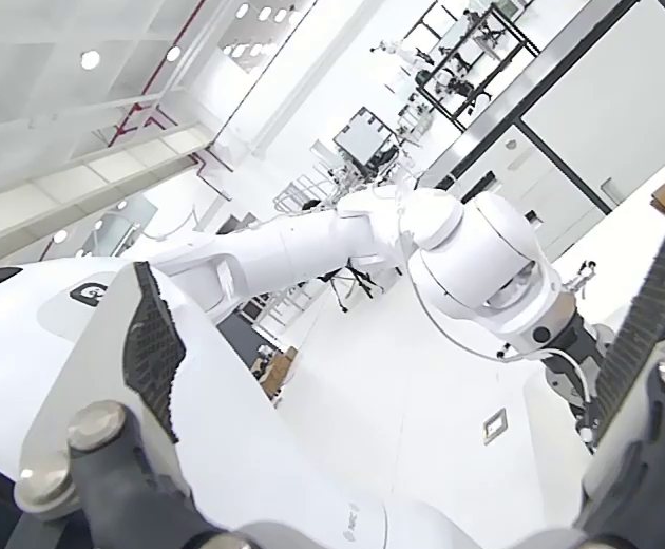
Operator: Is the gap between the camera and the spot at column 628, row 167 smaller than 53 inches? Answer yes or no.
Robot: Yes.
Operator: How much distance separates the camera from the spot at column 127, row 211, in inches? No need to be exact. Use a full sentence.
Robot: In this image, the depth of the spot at column 127, row 211 is roughly 243 inches.
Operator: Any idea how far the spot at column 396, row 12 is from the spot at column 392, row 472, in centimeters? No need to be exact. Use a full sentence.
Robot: The vector from the spot at column 396, row 12 to the spot at column 392, row 472 has a length of 471 centimeters.
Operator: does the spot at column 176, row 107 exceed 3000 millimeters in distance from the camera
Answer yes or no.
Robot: Yes.
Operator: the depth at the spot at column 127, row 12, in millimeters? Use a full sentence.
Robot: The range from the camera to the spot at column 127, row 12 is 4981 millimeters.
